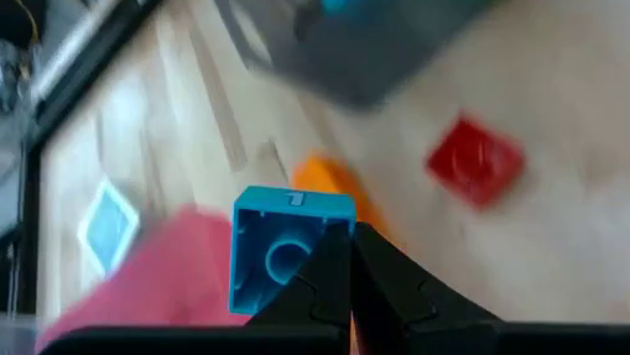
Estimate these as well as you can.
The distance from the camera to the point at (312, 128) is 26.8 cm.
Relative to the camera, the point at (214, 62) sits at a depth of 36.1 cm.
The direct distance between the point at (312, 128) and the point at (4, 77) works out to 469.2 cm.
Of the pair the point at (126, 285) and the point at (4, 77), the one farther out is the point at (4, 77).
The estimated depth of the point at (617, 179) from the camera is 16.1 cm.
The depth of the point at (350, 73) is 25.7 cm.
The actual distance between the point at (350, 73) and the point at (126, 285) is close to 19.7 cm.
